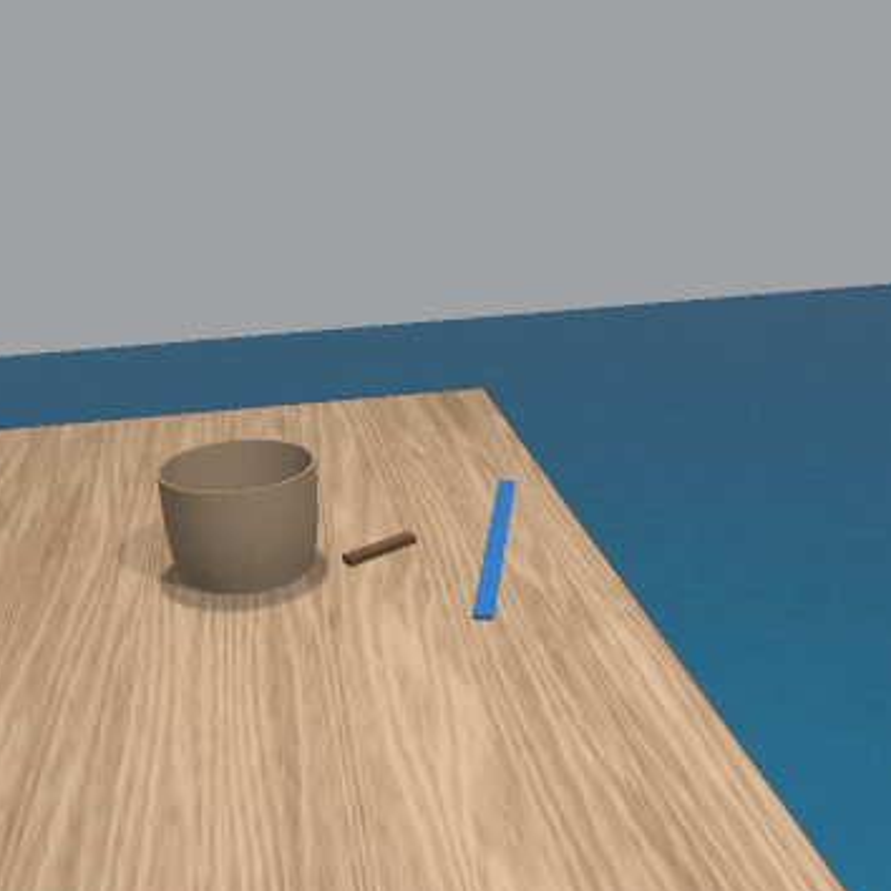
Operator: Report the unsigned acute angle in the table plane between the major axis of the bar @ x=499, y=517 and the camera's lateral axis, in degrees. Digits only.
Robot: 84
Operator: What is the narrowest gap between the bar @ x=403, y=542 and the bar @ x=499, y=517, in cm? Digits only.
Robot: 5
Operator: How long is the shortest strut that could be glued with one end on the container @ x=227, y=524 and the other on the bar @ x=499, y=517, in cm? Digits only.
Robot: 12
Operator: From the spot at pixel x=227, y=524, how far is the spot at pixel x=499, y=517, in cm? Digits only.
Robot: 23
